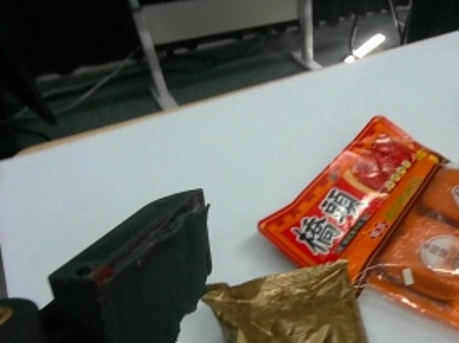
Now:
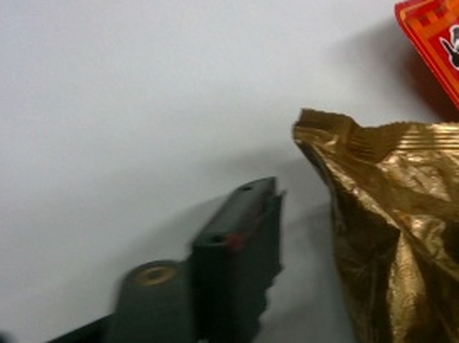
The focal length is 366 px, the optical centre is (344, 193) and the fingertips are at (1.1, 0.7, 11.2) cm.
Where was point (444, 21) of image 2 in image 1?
[296, 217]
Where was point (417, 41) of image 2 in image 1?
[272, 236]
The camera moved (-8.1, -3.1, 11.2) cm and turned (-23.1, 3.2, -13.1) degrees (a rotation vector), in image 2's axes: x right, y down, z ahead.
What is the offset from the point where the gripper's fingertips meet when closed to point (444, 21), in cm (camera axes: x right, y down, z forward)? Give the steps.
In image 1: (296, 217)
Lens distortion: small
Without the rotation = (296, 217) rotated by (23.1, -3.2, 13.1) degrees = (284, 50)
Disparity in x = 284 − 444 = -160 px
Pixels from centre = 284 − 344 = -60 px
Depth = (focal length × move right − pixels from centre × move ahead) ÷ disparity = (366 × (-8.1) − (-60) × 11.2) ÷ (-160) = (-2964.6 − (-672)) ÷ (-160) = -2292.6 ÷ (-160) = 14.3 cm
Right of the camera = (x − centre x) × depth ÷ focal length = (444 − 344) × 14.3 ÷ 366 = 3.9 cm
Down from the camera = (y − centre y) × depth ÷ focal length = (21 − 193) × 14.3 ÷ 366 = -6.7 cm
Offset = (right, down, depth) − fingertips = (3.9, -6.7, 14.3) − (1.1, 0.7, 11.2) = (2.8, -7.4, 3.1) cm
If I closed now, would that point be between the fingertips? no
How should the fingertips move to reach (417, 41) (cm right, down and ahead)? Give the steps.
In image 1: (272, 236)
Lens distortion: small
Without the rotation = (272, 236) rotated by (23.1, -3.2, 13.1) degrees = (256, 65)
Disparity in x = 256 − 417 = -161 px
Pixels from centre = 256 − 344 = -88 px
Depth = (focal length × move right − pixels from centre × move ahead) ÷ disparity = (366 × (-8.1) − (-88) × 11.2) ÷ (-161) = (-2964.6 − (-985.6)) ÷ (-161) = -1979 ÷ (-161) = 12.3 cm
Right of the camera = (x − centre x) × depth ÷ focal length = (417 − 344) × 12.3 ÷ 366 = 2.5 cm
Down from the camera = (y − centre y) × depth ÷ focal length = (41 − 193) × 12.3 ÷ 366 = -5.1 cm
Offset = (right, down, depth) − fingertips = (2.5, -5.1, 12.3) − (1.1, 0.7, 11.2) = (1.4, -5.8, 1.1) cm
If I closed now, would that point be between the fingertips? no
